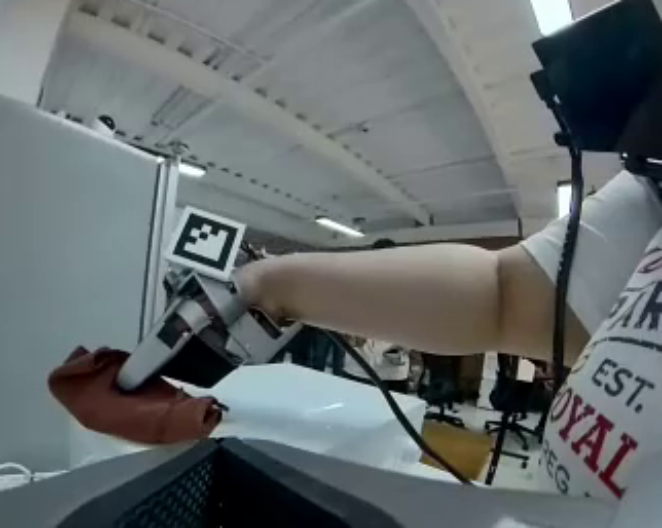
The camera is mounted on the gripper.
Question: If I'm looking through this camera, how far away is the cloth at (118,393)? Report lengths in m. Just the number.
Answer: 0.21

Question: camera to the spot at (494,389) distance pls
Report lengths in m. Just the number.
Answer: 3.46

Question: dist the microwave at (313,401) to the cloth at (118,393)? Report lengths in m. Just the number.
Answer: 0.26

